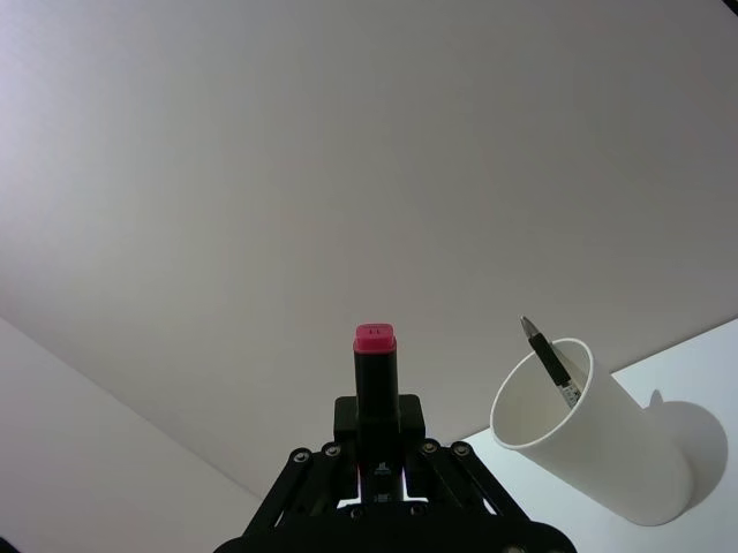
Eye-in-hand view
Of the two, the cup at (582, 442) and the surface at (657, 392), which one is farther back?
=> The surface at (657, 392).
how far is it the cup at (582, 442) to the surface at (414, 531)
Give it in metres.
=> About 0.207 m.
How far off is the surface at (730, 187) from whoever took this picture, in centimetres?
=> About 30.6 cm.
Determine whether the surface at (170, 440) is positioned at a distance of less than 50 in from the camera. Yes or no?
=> Yes.
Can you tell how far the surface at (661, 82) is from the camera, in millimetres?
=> About 286 mm.
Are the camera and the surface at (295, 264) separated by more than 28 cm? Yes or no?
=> Yes.
